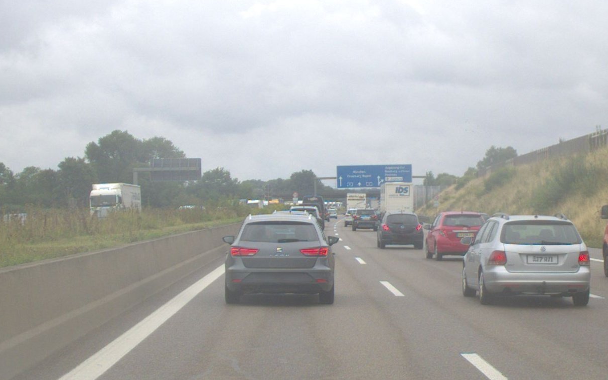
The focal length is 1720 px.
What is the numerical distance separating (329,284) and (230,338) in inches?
199

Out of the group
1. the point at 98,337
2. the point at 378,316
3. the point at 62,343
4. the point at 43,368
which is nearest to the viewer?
the point at 43,368

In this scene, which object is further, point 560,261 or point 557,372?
point 560,261

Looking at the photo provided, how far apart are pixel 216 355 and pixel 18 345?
3.26m

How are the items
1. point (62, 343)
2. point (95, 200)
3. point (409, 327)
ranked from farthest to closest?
point (95, 200), point (409, 327), point (62, 343)

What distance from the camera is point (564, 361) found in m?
17.7

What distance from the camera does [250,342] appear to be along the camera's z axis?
19615mm

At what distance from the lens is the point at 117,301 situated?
74.0ft

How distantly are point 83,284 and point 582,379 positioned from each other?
6.32 meters

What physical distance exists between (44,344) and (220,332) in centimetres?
518

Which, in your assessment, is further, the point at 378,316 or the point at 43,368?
the point at 378,316

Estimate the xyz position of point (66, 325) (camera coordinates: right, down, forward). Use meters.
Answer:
(-2.48, 1.40, 17.94)

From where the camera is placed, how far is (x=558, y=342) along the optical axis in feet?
65.9

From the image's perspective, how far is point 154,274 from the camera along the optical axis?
28.0 m

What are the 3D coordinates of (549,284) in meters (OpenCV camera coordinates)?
(3.63, 1.39, 25.43)

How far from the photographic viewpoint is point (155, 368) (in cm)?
1621

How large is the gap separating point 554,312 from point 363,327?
4.61 meters

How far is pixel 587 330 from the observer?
2215cm

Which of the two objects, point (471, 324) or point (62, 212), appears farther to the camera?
point (62, 212)

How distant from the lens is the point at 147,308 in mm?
25652

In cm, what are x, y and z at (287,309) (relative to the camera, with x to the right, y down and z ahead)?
(-25, 178, 2581)

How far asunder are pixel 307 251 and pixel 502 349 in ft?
21.4

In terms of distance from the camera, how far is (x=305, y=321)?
76.1ft
